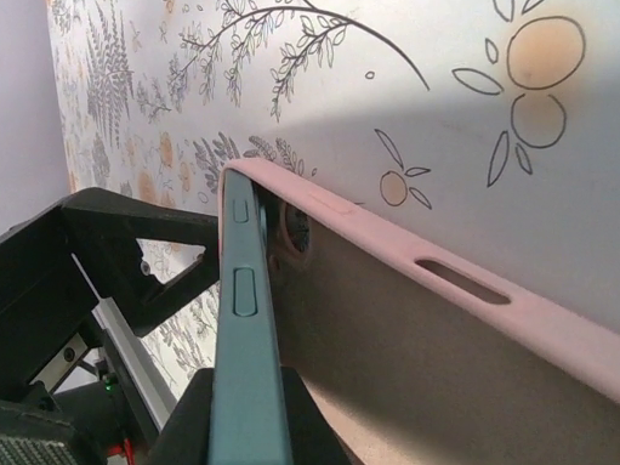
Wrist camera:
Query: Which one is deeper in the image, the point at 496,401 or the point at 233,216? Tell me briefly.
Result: Probably the point at 233,216.
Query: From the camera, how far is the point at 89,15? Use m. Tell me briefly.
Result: Roughly 0.352 m.
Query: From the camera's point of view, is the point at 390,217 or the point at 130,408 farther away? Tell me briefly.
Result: The point at 130,408 lies farther out.
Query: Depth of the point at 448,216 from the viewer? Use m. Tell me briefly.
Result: Estimated at 0.106 m.
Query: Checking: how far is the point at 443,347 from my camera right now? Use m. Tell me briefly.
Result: Around 0.109 m.
